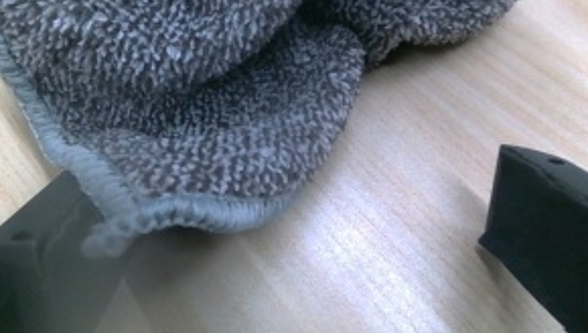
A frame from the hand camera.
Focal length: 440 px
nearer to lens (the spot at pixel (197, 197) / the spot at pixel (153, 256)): the spot at pixel (197, 197)
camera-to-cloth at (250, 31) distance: 82 mm
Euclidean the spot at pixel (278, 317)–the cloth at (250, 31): 60 mm
